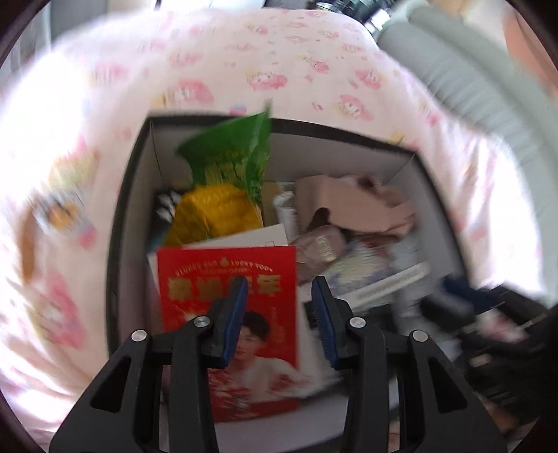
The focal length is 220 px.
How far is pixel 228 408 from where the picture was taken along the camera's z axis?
10.8 cm

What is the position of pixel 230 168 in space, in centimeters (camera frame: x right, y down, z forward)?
(-3.5, -4.5, 15.5)

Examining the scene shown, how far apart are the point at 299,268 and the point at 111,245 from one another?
12.7cm

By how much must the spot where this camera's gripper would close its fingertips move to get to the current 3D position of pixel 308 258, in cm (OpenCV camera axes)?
(2.5, -1.2, 3.1)

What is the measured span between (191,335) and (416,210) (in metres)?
0.273

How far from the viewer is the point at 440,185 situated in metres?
0.319

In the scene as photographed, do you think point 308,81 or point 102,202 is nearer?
point 102,202

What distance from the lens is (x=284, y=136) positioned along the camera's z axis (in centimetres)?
17.9

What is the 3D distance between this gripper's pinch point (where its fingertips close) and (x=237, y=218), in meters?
0.049

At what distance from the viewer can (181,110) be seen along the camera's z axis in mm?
258

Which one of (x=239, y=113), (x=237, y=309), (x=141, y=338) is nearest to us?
(x=141, y=338)

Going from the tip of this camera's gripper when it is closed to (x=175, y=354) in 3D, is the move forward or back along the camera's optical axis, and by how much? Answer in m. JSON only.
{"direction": "back", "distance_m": 0.074}

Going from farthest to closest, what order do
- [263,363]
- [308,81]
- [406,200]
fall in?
1. [308,81]
2. [406,200]
3. [263,363]

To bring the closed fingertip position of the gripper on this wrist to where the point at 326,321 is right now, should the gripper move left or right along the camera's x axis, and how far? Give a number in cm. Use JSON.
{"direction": "right", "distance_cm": 2.1}

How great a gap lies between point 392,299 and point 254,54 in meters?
0.562

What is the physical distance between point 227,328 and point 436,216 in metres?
0.247

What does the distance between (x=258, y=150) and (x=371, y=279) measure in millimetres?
164

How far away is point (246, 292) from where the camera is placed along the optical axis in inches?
4.29

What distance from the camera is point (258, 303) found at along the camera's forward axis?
124mm

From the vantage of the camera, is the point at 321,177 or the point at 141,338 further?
the point at 321,177

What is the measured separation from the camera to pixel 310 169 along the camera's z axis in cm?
22.8

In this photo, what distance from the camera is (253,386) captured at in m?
0.115

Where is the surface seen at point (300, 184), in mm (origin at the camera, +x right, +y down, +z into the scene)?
(25, -46, 223)

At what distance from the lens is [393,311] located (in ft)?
0.592

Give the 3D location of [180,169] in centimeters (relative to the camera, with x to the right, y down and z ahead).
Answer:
(-9.7, -5.8, 19.4)

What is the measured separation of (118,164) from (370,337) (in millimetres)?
289

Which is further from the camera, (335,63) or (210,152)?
(335,63)
